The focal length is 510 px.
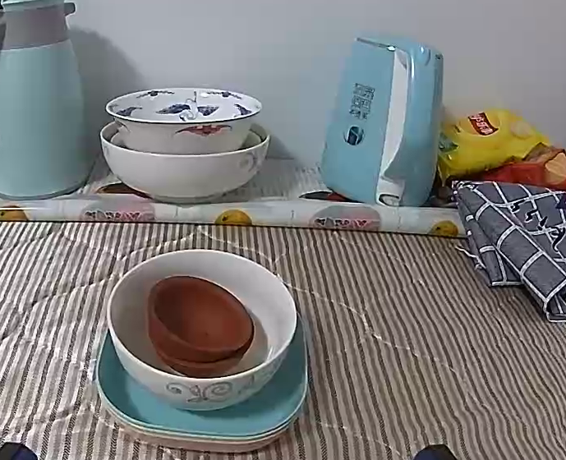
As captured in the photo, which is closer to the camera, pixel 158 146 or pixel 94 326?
pixel 94 326

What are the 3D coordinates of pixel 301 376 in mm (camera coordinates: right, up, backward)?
(13, -97, -326)

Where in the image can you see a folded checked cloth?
(559, 255)

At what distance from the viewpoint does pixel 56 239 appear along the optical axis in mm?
485

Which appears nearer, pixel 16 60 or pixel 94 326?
pixel 94 326

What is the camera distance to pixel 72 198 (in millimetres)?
515

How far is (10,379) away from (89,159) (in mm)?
336

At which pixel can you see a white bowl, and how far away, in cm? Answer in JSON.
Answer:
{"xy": [204, 387], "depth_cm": 27.1}

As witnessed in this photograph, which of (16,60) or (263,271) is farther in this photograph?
(16,60)

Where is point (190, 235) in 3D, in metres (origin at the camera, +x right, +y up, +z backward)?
(-0.096, -0.005, -0.520)

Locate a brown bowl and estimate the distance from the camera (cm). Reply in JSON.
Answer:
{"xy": [200, 323], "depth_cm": 33.1}

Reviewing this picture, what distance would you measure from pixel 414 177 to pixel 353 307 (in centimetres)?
21.0

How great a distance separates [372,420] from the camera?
0.34m

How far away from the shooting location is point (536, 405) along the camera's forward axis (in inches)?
14.76

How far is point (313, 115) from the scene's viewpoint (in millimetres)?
701

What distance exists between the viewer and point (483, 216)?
53.1 centimetres

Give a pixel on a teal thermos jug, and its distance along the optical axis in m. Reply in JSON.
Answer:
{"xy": [31, 103], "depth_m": 0.494}

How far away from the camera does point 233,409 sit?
30.4 cm

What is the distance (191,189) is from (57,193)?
173 mm

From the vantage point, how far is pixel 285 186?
25.35 inches

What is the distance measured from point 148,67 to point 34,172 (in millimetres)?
208
